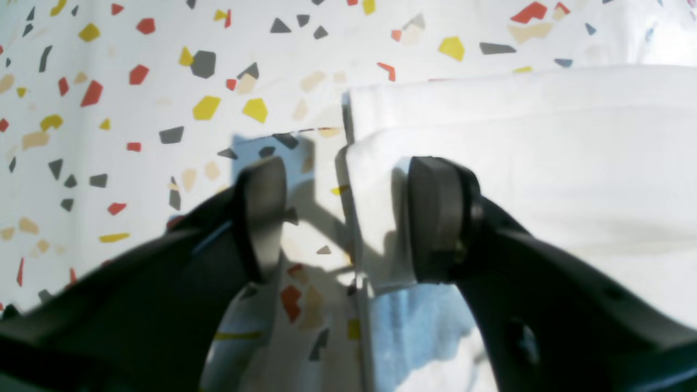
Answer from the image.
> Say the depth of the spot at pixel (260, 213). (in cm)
~8.8 cm
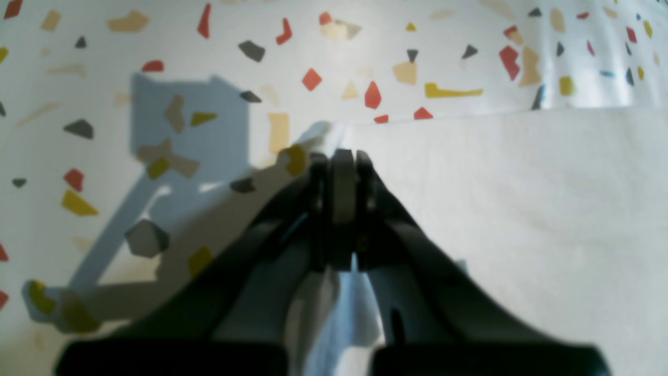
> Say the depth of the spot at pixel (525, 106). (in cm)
~12.7 cm
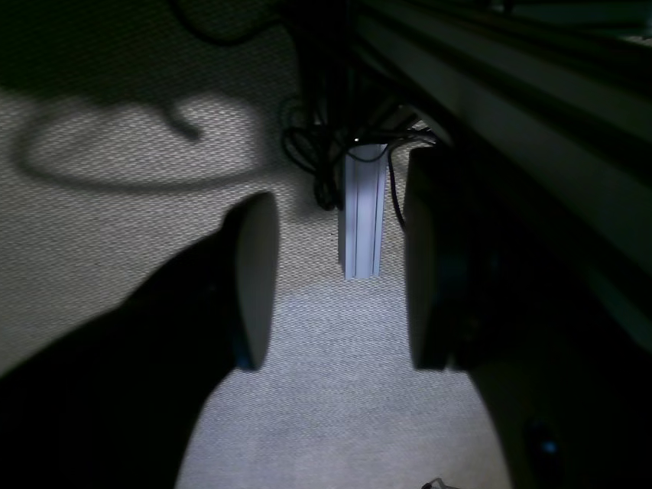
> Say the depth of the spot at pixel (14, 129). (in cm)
~54.8 cm
